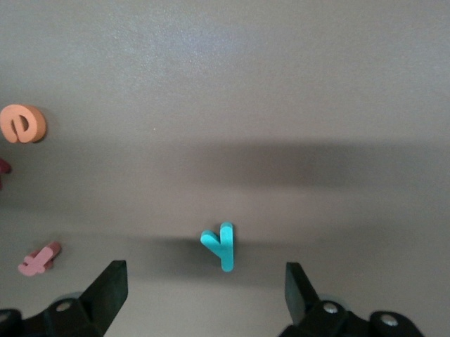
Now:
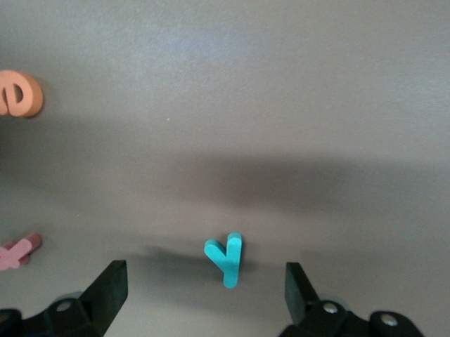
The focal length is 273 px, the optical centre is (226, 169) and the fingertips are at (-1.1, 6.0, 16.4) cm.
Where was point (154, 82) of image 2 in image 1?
[138, 98]
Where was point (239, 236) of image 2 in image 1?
[231, 225]
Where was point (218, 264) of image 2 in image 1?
[214, 251]
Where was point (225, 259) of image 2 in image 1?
[221, 247]
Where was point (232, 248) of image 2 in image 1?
[225, 237]
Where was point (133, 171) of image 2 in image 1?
[131, 178]
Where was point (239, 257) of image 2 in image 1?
[232, 245]
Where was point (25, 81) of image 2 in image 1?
[29, 112]
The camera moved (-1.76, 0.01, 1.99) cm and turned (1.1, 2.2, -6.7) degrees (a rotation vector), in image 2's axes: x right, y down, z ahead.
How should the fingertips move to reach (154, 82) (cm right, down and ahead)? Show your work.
In image 1: (138, 98)
Lens distortion: small
Corrected for the turn = (138, 98) rotated by (-1.1, -2.2, 6.7) degrees = (135, 92)
Parallax in x = 135 − 154 = -19 px
Pixels from centre = 135 − 226 = -91 px
Depth = (focal length × move right − pixels from centre × move ahead) ÷ parallax = (273 × (-1.76) − (-91) × 1.99) ÷ (-19) = (-480.48 − (-181.09)) ÷ (-19) = -299.39 ÷ (-19) = 15.8 cm
Right of the camera = (x − centre x) × depth ÷ focal length = (154 − 226) × 15.8 ÷ 273 = -4.2 cm
Down from the camera = (y − centre y) × depth ÷ focal length = (82 − 169) × 15.8 ÷ 273 = -5.0 cm
From the fingertips = (right, down, depth) − fingertips = (-4.2, -5.0, 15.8) − (-1.1, 6.0, 16.4) = (-3.1, -11.0, -0.6) cm
Is that point where the fingertips would close? no
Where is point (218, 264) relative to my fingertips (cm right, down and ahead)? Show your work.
In image 1: (214, 251)
Lens distortion: small
Corrected for the turn = (214, 251) rotated by (-1.1, -2.2, 6.7) degrees = (194, 254)
Parallax in x = 194 − 218 = -24 px
Pixels from centre = 194 − 226 = -32 px
Depth = (focal length × move right − pixels from centre × move ahead) ÷ parallax = (273 × (-1.76) − (-32) × 1.99) ÷ (-24) = (-480.48 − (-63.68)) ÷ (-24) = -416.8 ÷ (-24) = 17.4 cm
Right of the camera = (x − centre x) × depth ÷ focal length = (218 − 226) × 17.4 ÷ 273 = -0.5 cm
Down from the camera = (y − centre y) × depth ÷ focal length = (264 − 169) × 17.4 ÷ 273 = 6.1 cm
From the fingertips = (right, down, depth) − fingertips = (-0.5, 6.1, 17.4) − (-1.1, 6.0, 16.4) = (0.6, 0.1, 1.0) cm
Is that point where the fingertips would close? maybe
